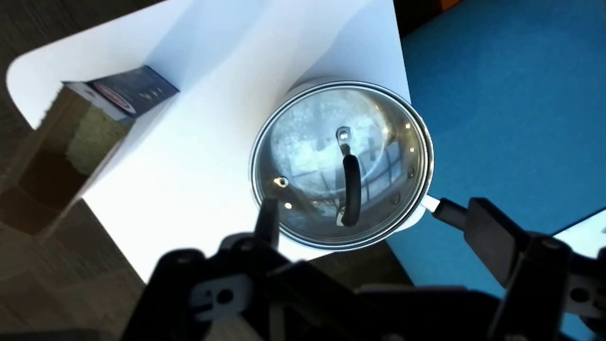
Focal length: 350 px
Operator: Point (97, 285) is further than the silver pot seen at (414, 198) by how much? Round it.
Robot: 85 centimeters
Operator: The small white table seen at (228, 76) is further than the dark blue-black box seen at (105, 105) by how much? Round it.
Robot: 14 centimeters
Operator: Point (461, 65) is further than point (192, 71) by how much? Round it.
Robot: 20 centimeters
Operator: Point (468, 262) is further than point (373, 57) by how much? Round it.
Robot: 36 centimeters
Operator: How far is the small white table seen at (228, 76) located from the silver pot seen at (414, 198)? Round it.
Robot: 24 centimeters
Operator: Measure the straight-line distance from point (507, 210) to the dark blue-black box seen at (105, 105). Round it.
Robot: 71 centimeters
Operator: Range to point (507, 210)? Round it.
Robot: 69 centimeters
